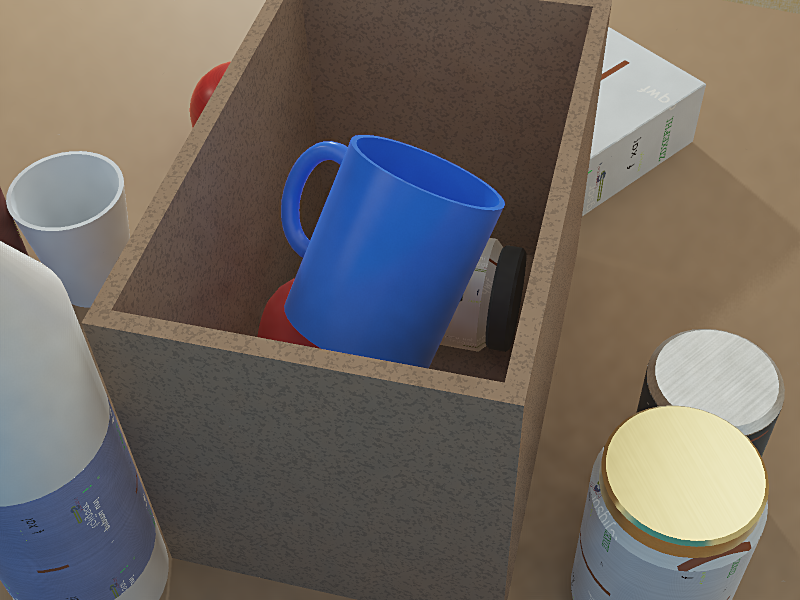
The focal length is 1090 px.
Could you estimate how far the spot at (572, 540) is from the camera? (Unit: centimeters) Round it. Just the number.
=> 65
Depth of the spot at (193, 543) from the viewer? (Unit: centimeters) Round it. Just the number.
=> 63
What's the camera's distance to the jar at pixel (671, 509)? (Unit: centimeters) Round it. Just the number.
=> 52
Not the pixel distance, the real one: how far is the jar at pixel (671, 509) from the cup at pixel (68, 203)? (Unit: centimeters) Round it. Just the number.
=> 48
Is the mug at pixel (385, 248) or the cup at pixel (68, 203) the nearer one?
=> mug
Camera-wise, the spot at (574, 116) or the spot at (49, 173), which is closer?
=> spot at (574, 116)
In this picture, how far from the camera is the spot at (247, 56)? (Unit: centimeters) Round it. Just the number.
=> 61
How far away does the spot at (103, 475) sit from the point where this was shot? (Unit: centimeters) Round it. Just the number.
=> 53
